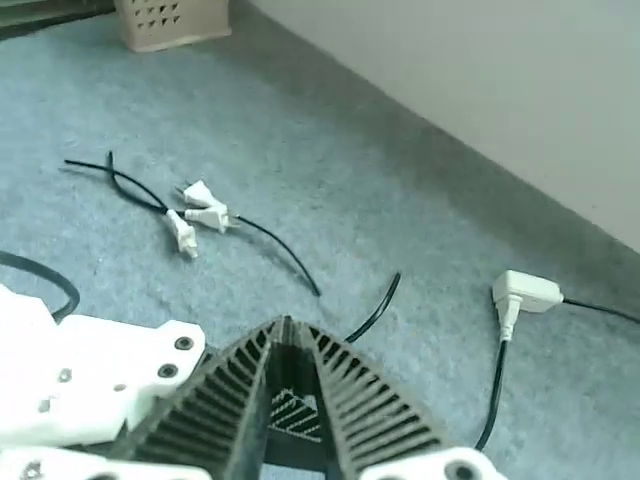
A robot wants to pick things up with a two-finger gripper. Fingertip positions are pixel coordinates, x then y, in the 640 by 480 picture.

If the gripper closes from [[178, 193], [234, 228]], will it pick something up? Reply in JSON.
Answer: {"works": true}

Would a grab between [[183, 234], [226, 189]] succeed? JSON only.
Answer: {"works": false, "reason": "blocked"}

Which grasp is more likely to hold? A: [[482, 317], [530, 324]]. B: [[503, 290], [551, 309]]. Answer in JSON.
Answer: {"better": "A", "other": "too_narrow"}

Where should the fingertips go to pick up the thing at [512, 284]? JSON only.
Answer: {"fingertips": [[486, 310], [566, 322]]}

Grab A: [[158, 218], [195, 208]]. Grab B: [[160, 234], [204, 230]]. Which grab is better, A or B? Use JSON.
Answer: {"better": "B", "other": "blocked"}

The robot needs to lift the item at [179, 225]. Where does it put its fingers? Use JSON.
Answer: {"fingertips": [[163, 238], [202, 229]]}

